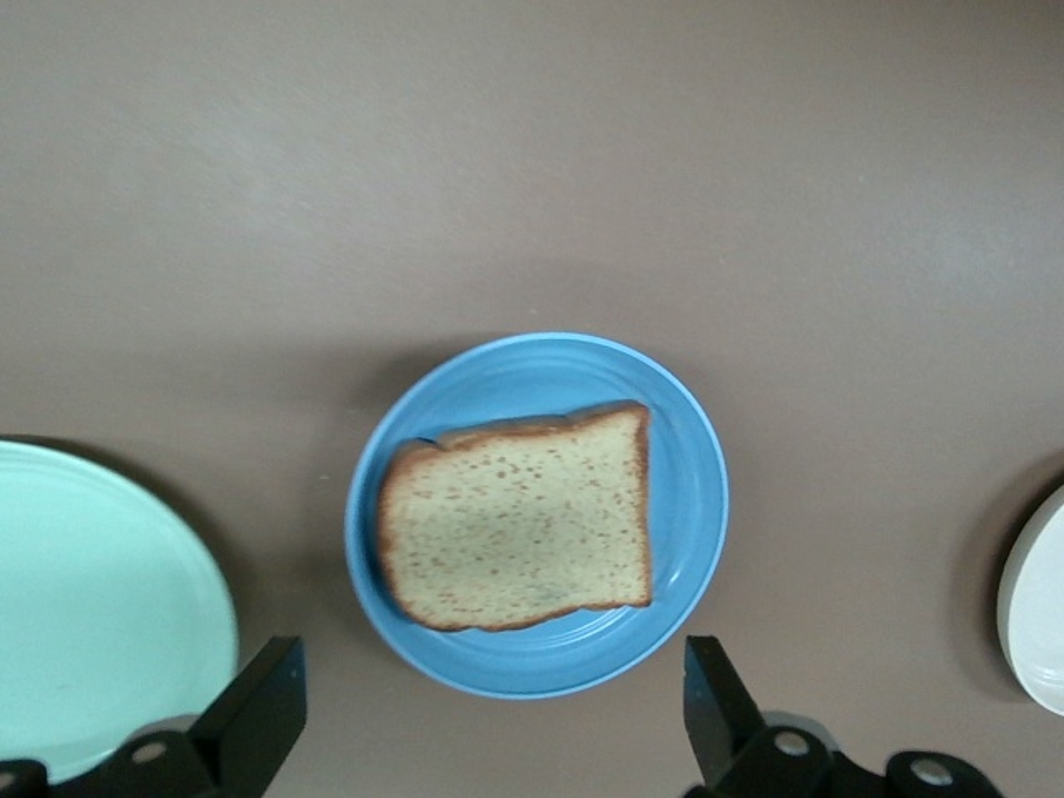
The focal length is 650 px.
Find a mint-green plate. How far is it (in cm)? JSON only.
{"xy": [117, 605], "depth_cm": 30.5}
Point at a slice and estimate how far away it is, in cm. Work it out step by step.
Pixel: (511, 524)
Endpoints: (379, 547), (647, 502)
Size in the image = sqrt((647 - 379)^2 + (547 - 502)^2) = 272 px
True size ≈ 14.0 cm
Distance from the camera = focal length * true size / size in the image = 650 * 14.0 / 272 = 33.5 cm
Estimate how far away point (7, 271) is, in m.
0.27
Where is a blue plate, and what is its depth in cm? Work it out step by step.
Pixel: (541, 373)
Endpoints: (399, 653), (675, 377)
Size in the image = sqrt((675 - 399)^2 + (653 - 377)^2) = 390 px
True size ≈ 20.0 cm
Distance from the camera = focal length * true size / size in the image = 650 * 20.0 / 390 = 33.3 cm
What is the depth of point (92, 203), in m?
0.27
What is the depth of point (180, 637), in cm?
31.3
